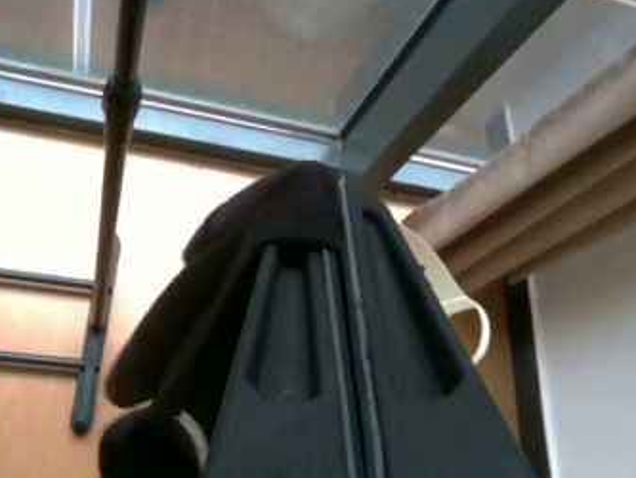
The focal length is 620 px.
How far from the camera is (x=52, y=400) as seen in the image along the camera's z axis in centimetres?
109.5

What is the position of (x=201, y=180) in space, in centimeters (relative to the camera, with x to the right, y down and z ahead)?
(-25.9, -13.0, 137.2)

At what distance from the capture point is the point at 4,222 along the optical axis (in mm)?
1170

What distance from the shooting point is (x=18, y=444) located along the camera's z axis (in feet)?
3.44

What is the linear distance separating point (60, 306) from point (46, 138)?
0.37m

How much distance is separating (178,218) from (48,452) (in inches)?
20.26

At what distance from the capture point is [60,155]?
1.27 m

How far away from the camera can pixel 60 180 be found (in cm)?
124.6

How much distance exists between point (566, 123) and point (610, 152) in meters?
0.08

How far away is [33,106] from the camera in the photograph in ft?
4.14

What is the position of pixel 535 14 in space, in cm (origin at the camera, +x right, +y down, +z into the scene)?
(31.1, -32.2, 90.3)

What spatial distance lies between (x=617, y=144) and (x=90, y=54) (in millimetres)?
1006

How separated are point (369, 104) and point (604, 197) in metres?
0.52

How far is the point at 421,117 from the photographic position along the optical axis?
1132 millimetres

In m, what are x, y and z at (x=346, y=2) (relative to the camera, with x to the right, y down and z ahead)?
(0.053, -0.442, 1.162)

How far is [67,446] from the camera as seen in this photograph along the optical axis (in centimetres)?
107.9

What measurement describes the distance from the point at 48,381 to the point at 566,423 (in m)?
0.99

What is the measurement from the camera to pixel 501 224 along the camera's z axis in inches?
47.70
